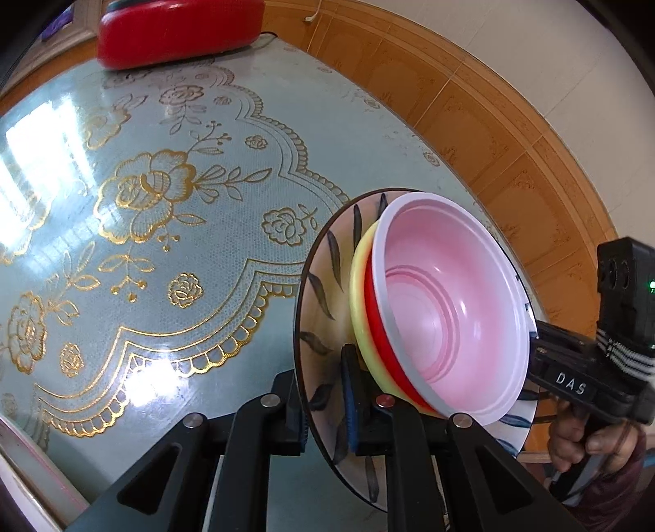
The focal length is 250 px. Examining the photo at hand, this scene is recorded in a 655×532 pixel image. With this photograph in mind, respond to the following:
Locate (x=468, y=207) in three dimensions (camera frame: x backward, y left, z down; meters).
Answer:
(-0.273, -0.180, -0.100)

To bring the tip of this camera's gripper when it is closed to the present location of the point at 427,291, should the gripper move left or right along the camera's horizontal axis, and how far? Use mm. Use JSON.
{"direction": "right", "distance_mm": 64}

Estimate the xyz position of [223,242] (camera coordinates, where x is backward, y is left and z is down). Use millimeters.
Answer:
(-152, 67, -28)

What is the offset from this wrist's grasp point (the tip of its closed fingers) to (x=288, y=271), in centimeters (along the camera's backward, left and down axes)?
(-2.9, 2.4, -4.4)

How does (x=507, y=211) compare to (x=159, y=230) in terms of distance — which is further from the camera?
(x=507, y=211)

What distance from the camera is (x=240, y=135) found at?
194 millimetres

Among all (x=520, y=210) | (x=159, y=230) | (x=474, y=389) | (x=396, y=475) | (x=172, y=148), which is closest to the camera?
(x=396, y=475)

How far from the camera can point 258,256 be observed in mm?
157

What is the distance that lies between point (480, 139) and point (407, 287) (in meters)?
0.972

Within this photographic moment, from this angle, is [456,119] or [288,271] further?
[456,119]

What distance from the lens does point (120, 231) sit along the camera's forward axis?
128 millimetres

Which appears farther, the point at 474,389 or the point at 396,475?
the point at 474,389

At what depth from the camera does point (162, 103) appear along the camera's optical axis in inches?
7.22

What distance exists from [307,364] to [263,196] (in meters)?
0.135

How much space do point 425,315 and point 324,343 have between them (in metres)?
0.080

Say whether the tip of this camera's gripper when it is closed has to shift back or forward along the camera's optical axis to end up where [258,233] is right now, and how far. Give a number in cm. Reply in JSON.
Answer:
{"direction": "forward", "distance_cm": 3.2}

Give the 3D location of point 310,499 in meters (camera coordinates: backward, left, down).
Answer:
(-0.108, 0.009, 0.125)

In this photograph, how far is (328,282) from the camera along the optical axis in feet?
0.340

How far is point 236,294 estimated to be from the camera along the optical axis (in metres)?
0.143

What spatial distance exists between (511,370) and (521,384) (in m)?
0.012

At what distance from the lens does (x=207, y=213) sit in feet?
0.510

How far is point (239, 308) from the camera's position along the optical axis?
14.0 cm

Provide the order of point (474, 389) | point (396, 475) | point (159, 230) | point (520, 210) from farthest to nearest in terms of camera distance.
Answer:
point (520, 210) → point (159, 230) → point (474, 389) → point (396, 475)

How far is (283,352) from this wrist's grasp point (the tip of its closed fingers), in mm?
27

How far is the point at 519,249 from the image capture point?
801mm

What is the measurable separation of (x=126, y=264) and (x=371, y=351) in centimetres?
15.3

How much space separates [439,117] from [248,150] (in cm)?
99.7
